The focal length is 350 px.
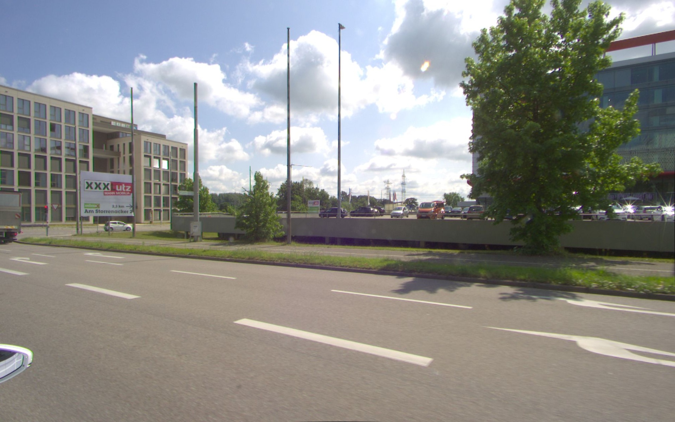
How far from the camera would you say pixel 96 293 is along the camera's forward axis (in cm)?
728

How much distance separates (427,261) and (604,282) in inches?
176

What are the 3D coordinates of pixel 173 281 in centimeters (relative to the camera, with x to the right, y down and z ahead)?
(-421, 158, 887)

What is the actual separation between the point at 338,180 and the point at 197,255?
38.3 ft

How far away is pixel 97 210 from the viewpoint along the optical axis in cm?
3454

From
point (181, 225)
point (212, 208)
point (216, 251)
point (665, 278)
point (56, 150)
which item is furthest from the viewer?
point (56, 150)

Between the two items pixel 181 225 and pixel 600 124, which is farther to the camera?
pixel 181 225

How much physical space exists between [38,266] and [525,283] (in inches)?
610

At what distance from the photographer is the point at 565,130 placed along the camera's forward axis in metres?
12.3

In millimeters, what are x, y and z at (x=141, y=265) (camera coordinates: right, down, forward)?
(-6946, 1621, 12185)

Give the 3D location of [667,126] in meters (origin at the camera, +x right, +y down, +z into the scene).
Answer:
(51.76, -13.72, 54.13)

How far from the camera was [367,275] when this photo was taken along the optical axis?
988cm

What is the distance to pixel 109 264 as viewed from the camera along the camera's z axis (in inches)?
482

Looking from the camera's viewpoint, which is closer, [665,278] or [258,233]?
[665,278]

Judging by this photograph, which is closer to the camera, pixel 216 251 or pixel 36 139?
pixel 216 251

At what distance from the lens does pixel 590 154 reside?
448 inches

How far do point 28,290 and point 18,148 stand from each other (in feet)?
283

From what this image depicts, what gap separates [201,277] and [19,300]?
148 inches

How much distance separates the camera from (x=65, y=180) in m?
77.0

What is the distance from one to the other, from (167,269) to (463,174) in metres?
11.4

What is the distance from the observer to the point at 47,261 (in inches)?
521

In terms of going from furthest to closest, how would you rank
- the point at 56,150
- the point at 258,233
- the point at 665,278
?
the point at 56,150 → the point at 258,233 → the point at 665,278

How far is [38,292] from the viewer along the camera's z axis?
7412 mm
